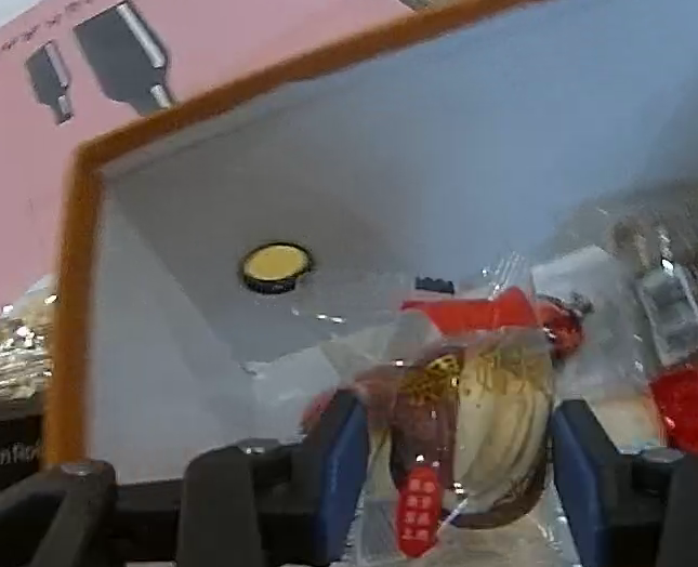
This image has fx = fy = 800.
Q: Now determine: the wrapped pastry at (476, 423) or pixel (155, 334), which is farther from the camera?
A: pixel (155, 334)
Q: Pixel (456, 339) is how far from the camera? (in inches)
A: 5.6 in
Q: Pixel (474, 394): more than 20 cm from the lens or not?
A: nope
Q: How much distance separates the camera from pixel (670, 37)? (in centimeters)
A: 20.5 cm
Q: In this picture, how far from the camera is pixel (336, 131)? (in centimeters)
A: 21.3 cm
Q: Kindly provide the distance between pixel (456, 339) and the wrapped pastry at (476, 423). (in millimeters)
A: 16 mm
